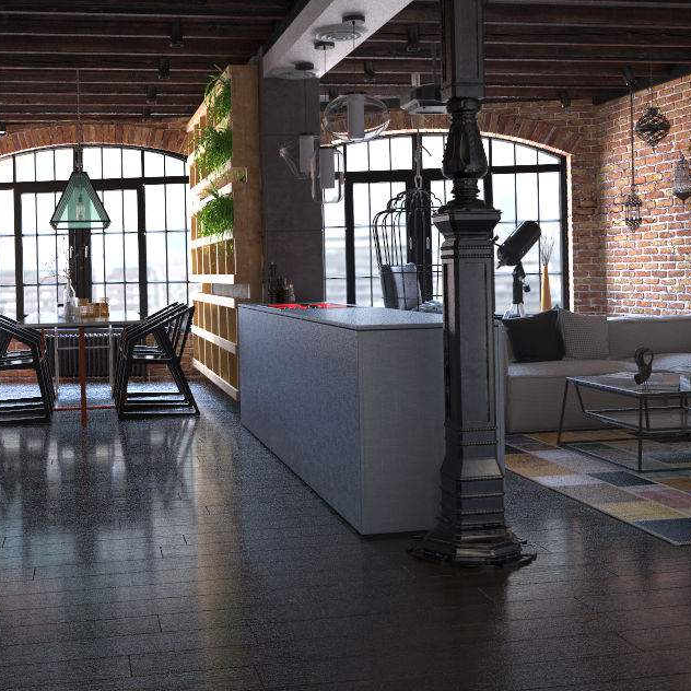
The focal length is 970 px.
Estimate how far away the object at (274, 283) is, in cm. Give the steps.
Endpoints: (273, 262), (273, 304)
Real size ~ 28.9 cm
Apparent size = 304 - 262 = 42 px
Depth = focal length * real size / apparent size = 970 * 28.9 / 42 = 667.5 cm
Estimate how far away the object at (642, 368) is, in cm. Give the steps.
Endpoints: (642, 346), (642, 384)
Real size ~ 19.3 cm
Apparent size = 384 - 346 = 38 px
Depth = focal length * real size / apparent size = 970 * 19.3 / 38 = 492.7 cm
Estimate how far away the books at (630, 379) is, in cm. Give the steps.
Endpoints: (598, 378), (662, 378)
Real size ~ 36.0 cm
Apparent size = 662 - 598 = 64 px
Depth = focal length * real size / apparent size = 970 * 36.0 / 64 = 545.6 cm
